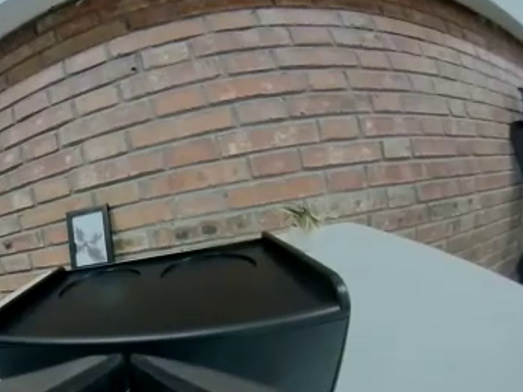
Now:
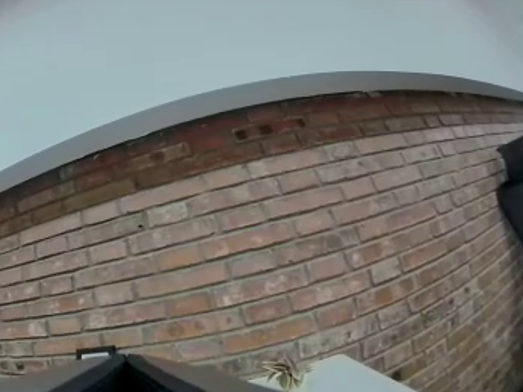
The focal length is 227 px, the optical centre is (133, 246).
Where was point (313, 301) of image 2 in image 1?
[324, 160]
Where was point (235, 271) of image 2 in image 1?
[242, 117]
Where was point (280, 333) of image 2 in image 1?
[289, 189]
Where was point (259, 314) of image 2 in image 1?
[267, 166]
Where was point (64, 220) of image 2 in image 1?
[44, 73]
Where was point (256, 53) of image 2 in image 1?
out of view
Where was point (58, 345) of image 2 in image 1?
[46, 213]
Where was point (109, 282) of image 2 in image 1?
[99, 133]
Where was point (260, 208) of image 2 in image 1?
[270, 54]
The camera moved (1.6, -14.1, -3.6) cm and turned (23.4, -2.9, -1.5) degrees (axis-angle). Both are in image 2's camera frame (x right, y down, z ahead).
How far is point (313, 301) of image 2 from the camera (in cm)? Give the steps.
Match in image 1: (324, 160)
Lens distortion: too large to triangulate
Depth by eye ≈ 45.2 cm
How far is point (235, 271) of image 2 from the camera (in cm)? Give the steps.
Match in image 1: (242, 117)
Lens distortion: too large to triangulate
Depth by eye ≈ 51.8 cm
